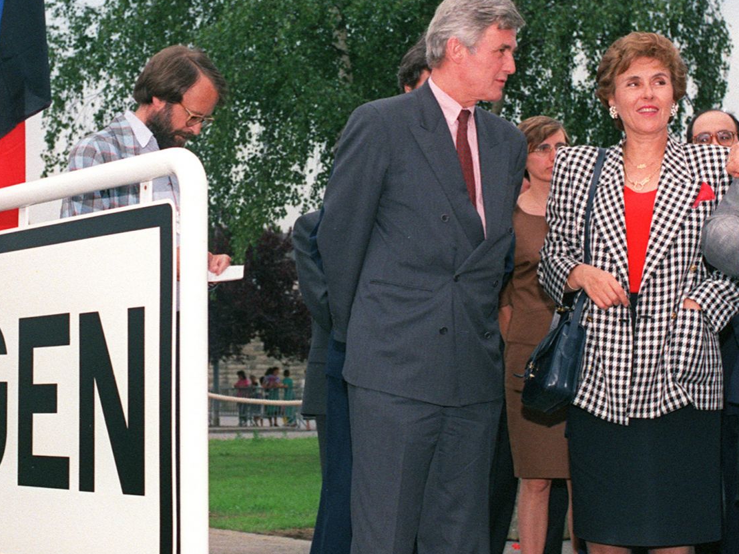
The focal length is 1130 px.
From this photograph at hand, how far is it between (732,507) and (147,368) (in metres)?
2.77

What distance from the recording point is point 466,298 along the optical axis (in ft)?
10.2

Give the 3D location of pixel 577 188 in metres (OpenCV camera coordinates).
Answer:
(0.64, -0.27, 3.49)

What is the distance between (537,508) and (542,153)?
143 centimetres

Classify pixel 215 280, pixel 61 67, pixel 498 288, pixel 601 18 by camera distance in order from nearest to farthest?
1. pixel 215 280
2. pixel 498 288
3. pixel 601 18
4. pixel 61 67

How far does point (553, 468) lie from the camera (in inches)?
168

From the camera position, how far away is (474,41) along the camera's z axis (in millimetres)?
3325

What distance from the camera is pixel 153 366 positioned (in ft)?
7.12

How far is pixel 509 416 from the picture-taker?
14.5ft

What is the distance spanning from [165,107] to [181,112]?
0.05 m

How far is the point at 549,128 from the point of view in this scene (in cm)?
472

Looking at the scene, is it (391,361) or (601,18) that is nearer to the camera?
(391,361)

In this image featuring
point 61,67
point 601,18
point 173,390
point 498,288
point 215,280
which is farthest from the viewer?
point 61,67

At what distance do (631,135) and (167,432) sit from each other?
1950 mm

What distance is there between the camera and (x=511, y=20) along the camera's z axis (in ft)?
11.1

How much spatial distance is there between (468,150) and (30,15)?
151cm

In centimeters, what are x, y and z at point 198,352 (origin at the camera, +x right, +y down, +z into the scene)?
(-32, 14, 208)

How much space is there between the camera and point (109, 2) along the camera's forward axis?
21285 mm

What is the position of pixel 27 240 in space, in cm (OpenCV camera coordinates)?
(-77, -8, 252)

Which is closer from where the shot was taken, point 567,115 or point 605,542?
point 605,542

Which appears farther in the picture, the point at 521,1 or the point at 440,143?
the point at 521,1

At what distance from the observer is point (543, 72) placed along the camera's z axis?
18.5m

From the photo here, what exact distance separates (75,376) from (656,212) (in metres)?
1.79
